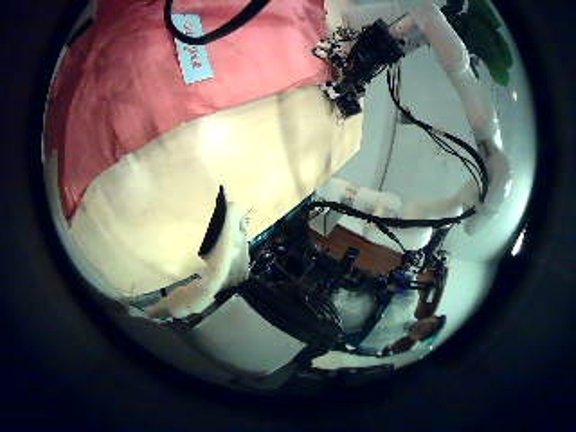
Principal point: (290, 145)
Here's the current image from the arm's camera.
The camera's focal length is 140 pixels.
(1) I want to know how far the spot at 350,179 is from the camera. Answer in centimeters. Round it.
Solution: The estimated depth of the spot at 350,179 from the camera is 134 cm.
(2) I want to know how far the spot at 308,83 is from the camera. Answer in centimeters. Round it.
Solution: The estimated depth of the spot at 308,83 from the camera is 29 cm.
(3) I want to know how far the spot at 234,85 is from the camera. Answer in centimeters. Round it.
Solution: The estimated depth of the spot at 234,85 from the camera is 17 cm.
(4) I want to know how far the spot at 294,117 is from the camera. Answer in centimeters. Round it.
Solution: The estimated depth of the spot at 294,117 from the camera is 30 cm.
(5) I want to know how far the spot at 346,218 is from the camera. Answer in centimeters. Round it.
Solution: The estimated depth of the spot at 346,218 from the camera is 151 cm.
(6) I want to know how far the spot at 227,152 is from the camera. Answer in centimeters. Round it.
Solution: The estimated depth of the spot at 227,152 from the camera is 20 cm.
